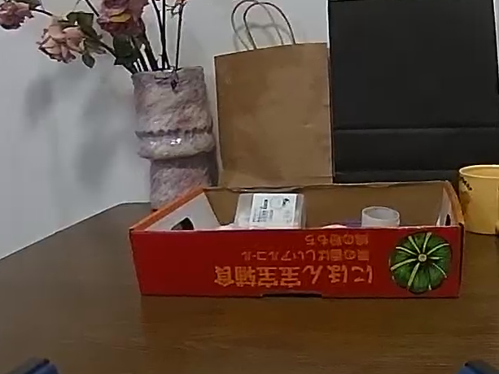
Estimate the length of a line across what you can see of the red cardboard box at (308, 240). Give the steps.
Physical span ≈ 32.6 cm
Endpoints: (131, 243), (462, 238)
Span in the image = √((462 - 131)² + (243 - 238)²) = 331 px
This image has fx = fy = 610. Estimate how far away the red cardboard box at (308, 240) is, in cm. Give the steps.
Distance = focal length × physical span / span in the image = 610 × 32.6 / 331 = 60.1 cm
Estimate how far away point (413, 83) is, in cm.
86.2
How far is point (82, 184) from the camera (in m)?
1.217
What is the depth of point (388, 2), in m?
0.848
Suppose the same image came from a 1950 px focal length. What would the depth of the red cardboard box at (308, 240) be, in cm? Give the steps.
Distance = focal length × physical span / span in the image = 1950 × 32.6 / 331 = 192.1 cm
